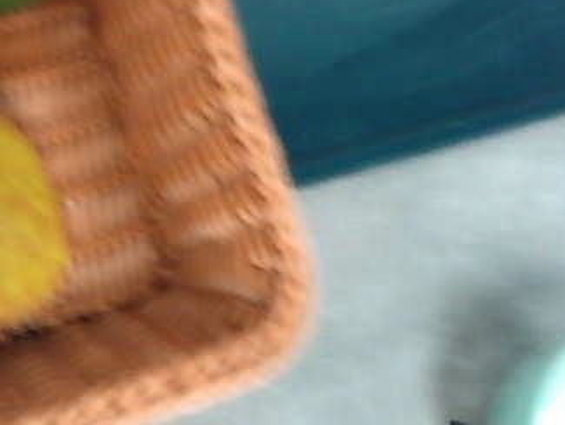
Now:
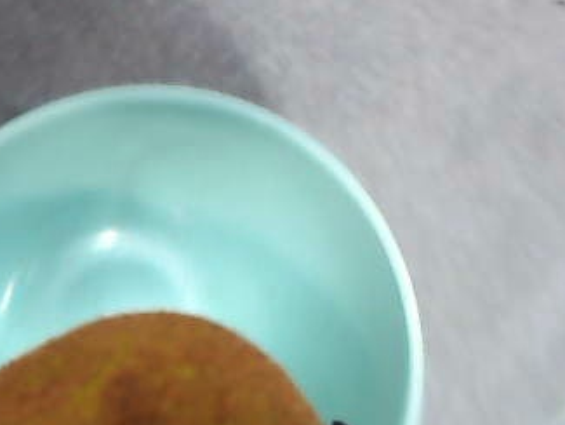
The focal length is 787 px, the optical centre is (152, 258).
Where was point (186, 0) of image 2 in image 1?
out of view
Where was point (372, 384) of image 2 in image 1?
out of view
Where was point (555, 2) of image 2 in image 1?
out of view
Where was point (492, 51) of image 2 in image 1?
out of view
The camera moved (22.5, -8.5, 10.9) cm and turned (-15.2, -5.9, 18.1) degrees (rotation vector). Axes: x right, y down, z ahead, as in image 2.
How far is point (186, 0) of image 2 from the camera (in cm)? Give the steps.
Match in image 1: out of view, so can't triangulate
Depth: about 22.0 cm
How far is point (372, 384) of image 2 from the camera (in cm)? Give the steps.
Match in image 1: out of view, so can't triangulate
Depth: about 18.5 cm
